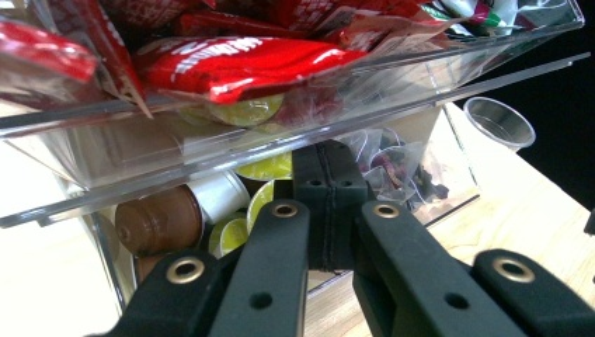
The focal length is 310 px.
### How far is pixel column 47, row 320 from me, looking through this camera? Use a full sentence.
The camera is separated from pixel column 47, row 320 by 202 millimetres.

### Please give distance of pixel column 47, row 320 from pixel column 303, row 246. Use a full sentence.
distance from pixel column 47, row 320 to pixel column 303, row 246 is roughly 234 millimetres

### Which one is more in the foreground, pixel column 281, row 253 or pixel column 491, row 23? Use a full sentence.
Comparing how far pixel column 281, row 253 and pixel column 491, row 23 are from the camera, the nearer is pixel column 281, row 253.

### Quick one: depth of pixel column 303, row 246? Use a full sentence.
Seen from the camera, pixel column 303, row 246 lies at a depth of 64 millimetres.

